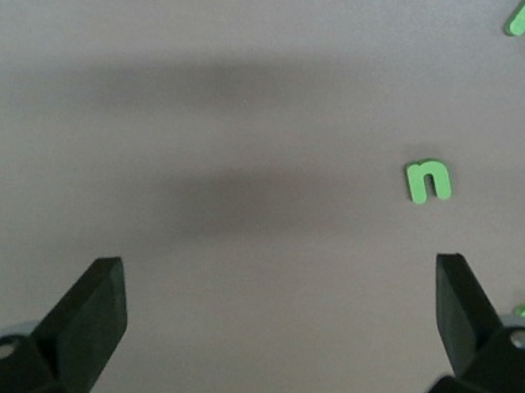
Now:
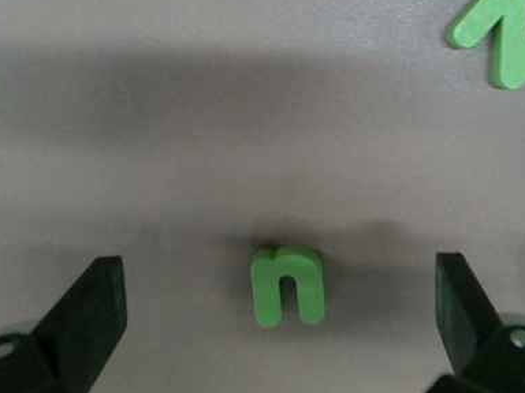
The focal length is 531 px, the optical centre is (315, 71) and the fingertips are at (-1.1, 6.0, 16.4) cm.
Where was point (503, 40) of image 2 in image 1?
out of view
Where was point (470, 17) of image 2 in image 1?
[518, 17]
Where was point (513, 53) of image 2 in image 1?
out of view
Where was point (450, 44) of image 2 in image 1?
[508, 34]
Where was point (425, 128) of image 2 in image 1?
[498, 84]
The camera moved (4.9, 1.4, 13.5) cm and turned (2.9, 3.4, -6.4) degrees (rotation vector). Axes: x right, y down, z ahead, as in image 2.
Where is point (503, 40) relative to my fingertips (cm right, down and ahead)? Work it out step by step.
Same point in image 1: out of view, so can't triangulate
Estimated depth ≈ 17.1 cm
Right of the camera = (x - centre x) * depth / focal length = (503 - 315) * 17.1 / 531 = 6.1 cm
Down from the camera = (y - centre y) * depth / focal length = (40 - 71) * 17.1 / 531 = -1.0 cm
From the fingertips = (right, down, depth) - fingertips = (6.1, -1.0, 17.1) - (-1.1, 6.0, 16.4) = (7.2, -7.0, 0.7) cm
Between the fingers? no
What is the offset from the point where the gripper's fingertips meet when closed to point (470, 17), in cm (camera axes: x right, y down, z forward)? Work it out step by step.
Same point in image 1: (518, 17)
Lens distortion: small
Without the rotation = (518, 17) rotated by (-2.9, -3.4, 6.4) degrees = (485, 65)
Shift in y = 65 - 17 = 48 px
Pixels from centre = 65 - 71 = -6 px
Depth = (focal length * move down - pixels from centre * move ahead) / shift = (531 * 1.4 - (-6) * 13.5) / 48 = (743.4 - (-81)) / 48 = 824.4 / 48 = 17.2 cm
Right of the camera = (x - centre x) * depth / focal length = (470 - 315) * 17.2 / 531 = 5.0 cm
Down from the camera = (y - centre y) * depth / focal length = (17 - 71) * 17.2 / 531 = -1.7 cm
From the fingertips = (right, down, depth) - fingertips = (5.0, -1.7, 17.2) - (-1.1, 6.0, 16.4) = (6.1, -7.7, 0.8) cm
Between the fingers? no
